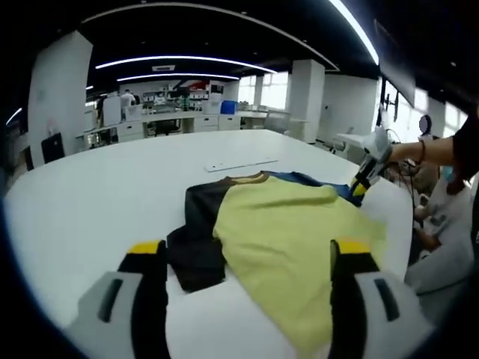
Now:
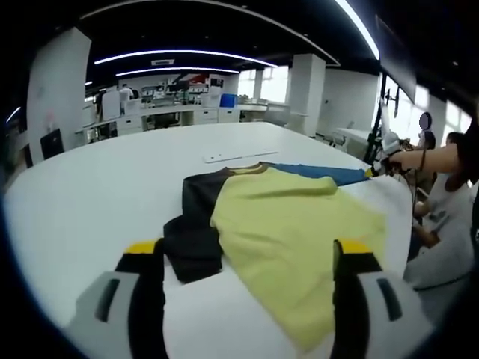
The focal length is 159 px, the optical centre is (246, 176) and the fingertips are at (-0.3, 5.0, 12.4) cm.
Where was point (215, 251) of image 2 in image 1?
[218, 262]
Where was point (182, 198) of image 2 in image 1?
[185, 208]
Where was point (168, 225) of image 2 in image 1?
[171, 235]
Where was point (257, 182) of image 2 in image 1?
[259, 192]
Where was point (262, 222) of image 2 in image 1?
[264, 232]
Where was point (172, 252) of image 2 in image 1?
[175, 262]
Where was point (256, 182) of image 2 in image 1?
[257, 191]
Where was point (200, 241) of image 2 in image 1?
[204, 252]
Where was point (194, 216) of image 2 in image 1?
[197, 227]
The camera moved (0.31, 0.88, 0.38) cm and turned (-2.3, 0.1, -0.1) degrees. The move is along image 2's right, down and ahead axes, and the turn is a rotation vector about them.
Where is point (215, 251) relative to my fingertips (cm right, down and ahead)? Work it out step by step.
In image 1: (218, 262)
Lens distortion: too large to triangulate
Depth by eye ≈ 20.1 cm
Right of the camera ≈ -4.4 cm
Down from the camera ≈ 10.5 cm
From the fingertips = (right, down, depth) - fingertips = (-4.4, 10.5, 20.1) - (-0.3, 5.0, 12.4) = (-4.1, 5.5, 7.7) cm
Would the fingertips close on that exact spot? no
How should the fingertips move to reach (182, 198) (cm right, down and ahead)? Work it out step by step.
In image 1: (185, 208)
Lens distortion: small
Without the rotation = (185, 208) rotated by (2.3, -0.1, 0.1) degrees = (185, 201)
Parallax in x = 185 - 182 = 3 px, too small to triangulate
Depth by eye ≈ 27.2 cm
Right of the camera ≈ -11.7 cm
Down from the camera ≈ 4.0 cm
From the fingertips = (right, down, depth) - fingertips = (-11.7, 4.0, 27.2) - (-0.3, 5.0, 12.4) = (-11.4, -1.0, 14.8) cm
Would the fingertips close on that exact spot? no
